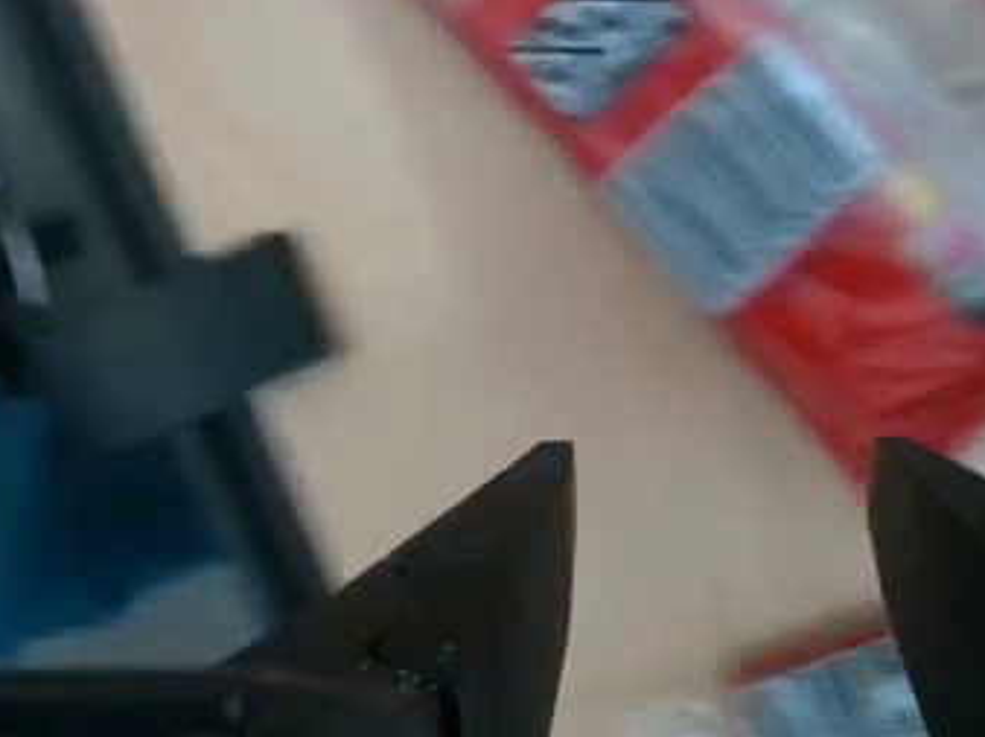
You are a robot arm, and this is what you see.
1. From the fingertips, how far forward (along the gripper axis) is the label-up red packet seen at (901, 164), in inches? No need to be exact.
2
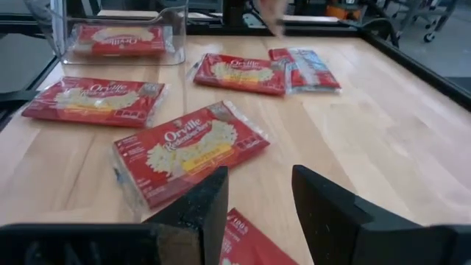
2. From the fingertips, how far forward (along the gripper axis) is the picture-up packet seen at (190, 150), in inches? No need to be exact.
6
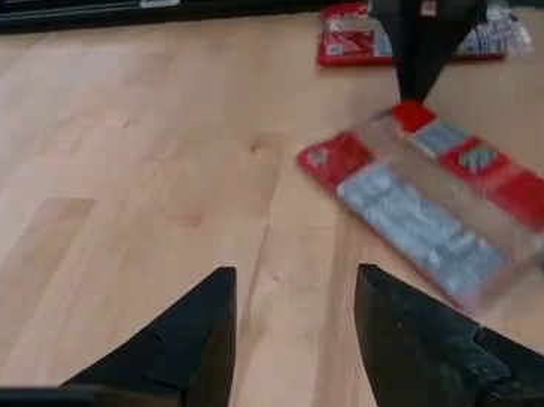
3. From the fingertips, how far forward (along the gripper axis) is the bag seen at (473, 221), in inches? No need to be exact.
7
